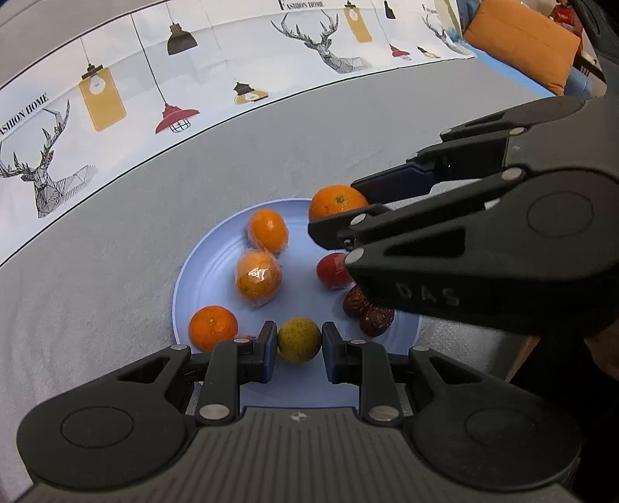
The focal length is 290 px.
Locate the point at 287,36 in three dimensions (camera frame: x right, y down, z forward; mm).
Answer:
(-30, -468, 477)

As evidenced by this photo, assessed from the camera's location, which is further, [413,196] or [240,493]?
[413,196]

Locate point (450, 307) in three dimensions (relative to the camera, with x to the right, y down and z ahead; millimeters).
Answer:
(39, 13, 67)

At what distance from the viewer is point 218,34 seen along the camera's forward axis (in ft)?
1.33

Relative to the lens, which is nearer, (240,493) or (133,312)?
(240,493)

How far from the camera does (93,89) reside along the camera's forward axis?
0.33 meters

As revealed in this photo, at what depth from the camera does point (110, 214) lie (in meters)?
0.30

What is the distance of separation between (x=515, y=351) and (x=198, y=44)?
642 millimetres

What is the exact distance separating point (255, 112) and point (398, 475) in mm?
477

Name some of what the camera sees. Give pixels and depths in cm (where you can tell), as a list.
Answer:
- red fruit (331, 271): 23.1 cm
- yellow-green citrus fruit (300, 338): 14.6 cm
- orange cushion (517, 43)
- bare mandarin (213, 324): 20.0 cm
- light blue plate (208, 278): 24.5 cm

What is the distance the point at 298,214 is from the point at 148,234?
166 millimetres

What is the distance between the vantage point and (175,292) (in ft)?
0.72

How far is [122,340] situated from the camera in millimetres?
217

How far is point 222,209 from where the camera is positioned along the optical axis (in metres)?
0.30

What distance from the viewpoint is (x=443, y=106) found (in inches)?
17.66

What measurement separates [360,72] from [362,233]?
23.35 inches

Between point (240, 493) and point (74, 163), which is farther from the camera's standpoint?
point (74, 163)

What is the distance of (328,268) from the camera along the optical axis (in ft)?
0.76
